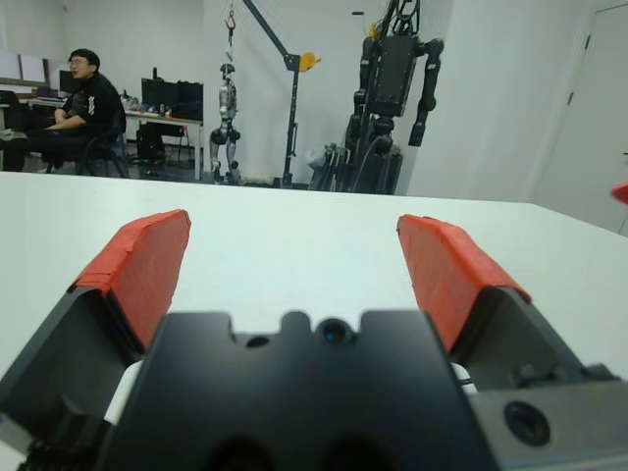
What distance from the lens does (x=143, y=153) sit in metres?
3.986

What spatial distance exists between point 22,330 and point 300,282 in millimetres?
225

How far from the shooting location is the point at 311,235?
17.95 inches

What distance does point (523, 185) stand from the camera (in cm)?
314.9

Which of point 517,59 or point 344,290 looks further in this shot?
point 517,59

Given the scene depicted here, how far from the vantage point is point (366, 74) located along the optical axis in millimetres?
2563

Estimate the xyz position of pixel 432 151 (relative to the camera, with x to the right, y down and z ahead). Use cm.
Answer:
(140.6, -97.9, 303.1)

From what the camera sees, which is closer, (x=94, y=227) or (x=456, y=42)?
(x=94, y=227)

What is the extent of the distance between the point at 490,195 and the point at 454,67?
53.86 inches

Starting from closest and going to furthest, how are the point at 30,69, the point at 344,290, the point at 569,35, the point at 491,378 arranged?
the point at 491,378 → the point at 344,290 → the point at 569,35 → the point at 30,69

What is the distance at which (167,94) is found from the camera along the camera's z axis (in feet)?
12.355

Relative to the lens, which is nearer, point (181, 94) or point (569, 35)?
point (569, 35)

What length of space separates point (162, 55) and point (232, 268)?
15.312 feet

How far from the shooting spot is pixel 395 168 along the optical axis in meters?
3.244

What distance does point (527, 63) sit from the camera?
269.9cm

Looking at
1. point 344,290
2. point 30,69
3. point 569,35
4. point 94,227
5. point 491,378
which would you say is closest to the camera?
point 491,378

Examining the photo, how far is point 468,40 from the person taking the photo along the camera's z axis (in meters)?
2.642

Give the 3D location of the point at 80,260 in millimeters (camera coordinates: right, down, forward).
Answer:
(-218, 14, 298)

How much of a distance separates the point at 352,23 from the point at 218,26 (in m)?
1.411

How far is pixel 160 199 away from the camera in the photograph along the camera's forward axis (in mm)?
544

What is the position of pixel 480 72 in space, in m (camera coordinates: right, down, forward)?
(1.733, -1.637, 2.738)

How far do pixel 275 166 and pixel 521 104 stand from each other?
2632 mm

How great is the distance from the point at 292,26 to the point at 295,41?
14.5 cm
